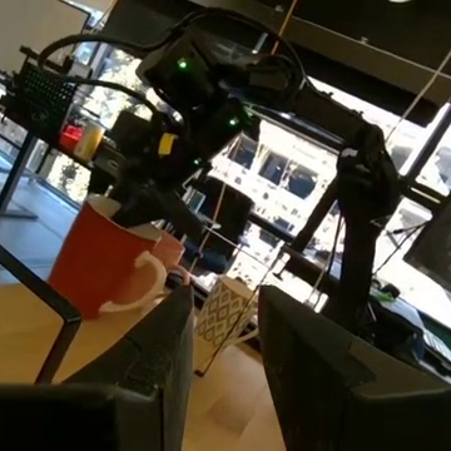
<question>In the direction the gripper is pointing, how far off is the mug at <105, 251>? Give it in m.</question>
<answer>Approximately 0.295 m</answer>
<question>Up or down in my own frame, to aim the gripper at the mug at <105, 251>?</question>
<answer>Down</answer>
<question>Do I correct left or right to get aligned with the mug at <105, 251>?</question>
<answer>Left</answer>
